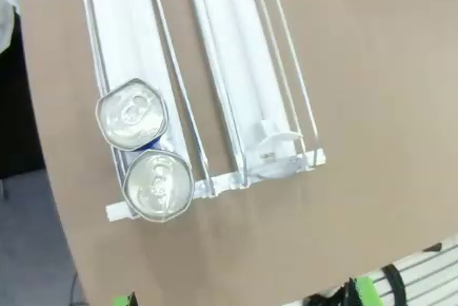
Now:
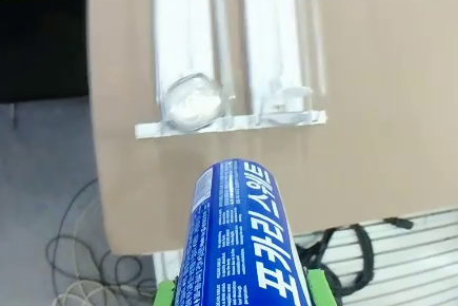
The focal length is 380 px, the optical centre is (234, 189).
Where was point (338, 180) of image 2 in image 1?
[351, 226]
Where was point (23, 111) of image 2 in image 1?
[13, 185]
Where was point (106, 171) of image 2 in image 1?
[83, 264]
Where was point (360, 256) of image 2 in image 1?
[390, 291]
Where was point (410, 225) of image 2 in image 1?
[439, 246]
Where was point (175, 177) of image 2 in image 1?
[161, 259]
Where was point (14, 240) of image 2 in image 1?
out of view
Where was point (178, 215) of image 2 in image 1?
[173, 301]
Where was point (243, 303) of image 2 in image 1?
out of view
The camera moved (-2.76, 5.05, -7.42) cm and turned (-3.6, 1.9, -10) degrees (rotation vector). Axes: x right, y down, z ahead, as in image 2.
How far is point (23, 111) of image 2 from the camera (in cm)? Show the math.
Match in image 1: (13, 185)
Lens distortion: too large to triangulate
Depth by eye ≈ 126.0 cm
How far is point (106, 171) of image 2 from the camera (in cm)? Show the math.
Match in image 1: (83, 264)
Lens distortion: too large to triangulate
Depth by eye ≈ 46.7 cm
